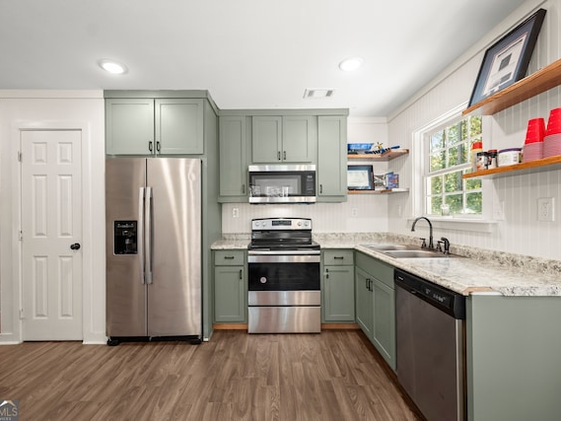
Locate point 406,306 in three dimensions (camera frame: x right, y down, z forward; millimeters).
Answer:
(817, 622, 1801)

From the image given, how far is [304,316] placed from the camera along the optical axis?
289 centimetres

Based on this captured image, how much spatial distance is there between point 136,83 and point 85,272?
191cm

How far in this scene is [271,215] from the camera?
3496 millimetres

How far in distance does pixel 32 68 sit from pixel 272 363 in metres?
3.23

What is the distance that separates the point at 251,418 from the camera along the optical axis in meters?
1.69

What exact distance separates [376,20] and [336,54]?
407 mm

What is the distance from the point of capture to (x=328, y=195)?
3.28m

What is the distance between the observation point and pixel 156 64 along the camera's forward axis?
7.29ft

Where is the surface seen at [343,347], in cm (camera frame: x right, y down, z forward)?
(60, 130, 261)

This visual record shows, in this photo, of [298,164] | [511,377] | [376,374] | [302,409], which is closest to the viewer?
[511,377]

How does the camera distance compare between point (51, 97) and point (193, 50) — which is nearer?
point (193, 50)

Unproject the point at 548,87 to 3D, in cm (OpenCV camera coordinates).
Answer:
(143, -66, 151)

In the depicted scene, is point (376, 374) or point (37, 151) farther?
point (37, 151)

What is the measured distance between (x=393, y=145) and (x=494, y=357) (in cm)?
263

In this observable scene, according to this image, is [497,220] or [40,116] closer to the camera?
[497,220]

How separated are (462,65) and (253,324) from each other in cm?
297

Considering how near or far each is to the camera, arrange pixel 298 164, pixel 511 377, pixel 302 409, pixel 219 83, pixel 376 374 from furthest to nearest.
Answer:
1. pixel 298 164
2. pixel 219 83
3. pixel 376 374
4. pixel 302 409
5. pixel 511 377

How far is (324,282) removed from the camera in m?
2.98

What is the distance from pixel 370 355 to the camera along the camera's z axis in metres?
2.47

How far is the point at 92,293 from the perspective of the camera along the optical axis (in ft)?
8.67

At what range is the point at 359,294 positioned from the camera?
2825mm

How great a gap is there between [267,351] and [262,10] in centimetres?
266
